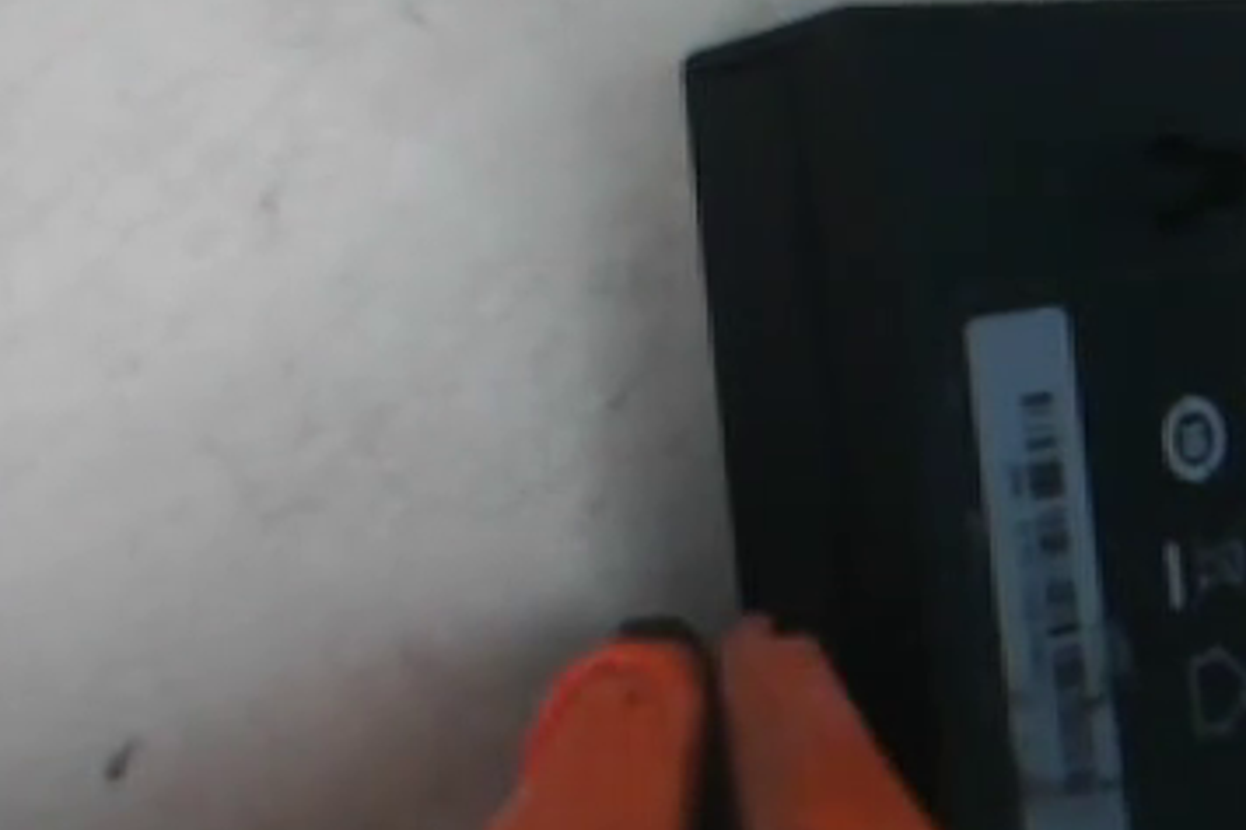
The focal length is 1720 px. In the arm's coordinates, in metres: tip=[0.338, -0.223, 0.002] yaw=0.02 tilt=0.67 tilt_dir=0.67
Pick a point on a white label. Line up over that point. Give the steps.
White label: pixel (1048, 593)
Where the gripper would land: (632, 711)
Gap right in the picture ~ 0.019 m
Gap up in the picture ~ 0.011 m
Picture right, in the arm's axes = (cos(yaw), sin(yaw)) = (cos(0.02), sin(0.02)) = (1.000, 0.020)
Picture up, in the arm's axes = (-sin(yaw), cos(yaw)) = (-0.020, 1.000)
Move = gap right * picture right + gap up * picture up = 0.019 * (1.000, 0.020) + 0.011 * (-0.020, 1.000) = (0.019, 0.011) m
Goal = tip + move = (0.338, -0.223) + (0.019, 0.011) = (0.357, -0.212) m
Length of the move = sqrt(0.019**2 + 0.011**2) = 0.022 m
Lined up already (within 0.02 m)? 0.022 >= 0.02, so no
